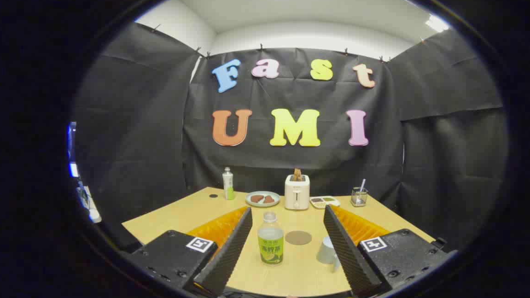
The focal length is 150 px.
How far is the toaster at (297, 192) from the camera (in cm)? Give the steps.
True size ≈ 12.1 cm
Edge pixels: (284, 192), (309, 192)
Size in pixels = 309 - 284 = 25 px
Distance = focal length * true size / size in pixels = 150 * 12.1 / 25 = 72.6 cm
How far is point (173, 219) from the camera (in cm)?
40.4
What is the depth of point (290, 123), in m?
1.02
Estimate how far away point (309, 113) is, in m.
1.02
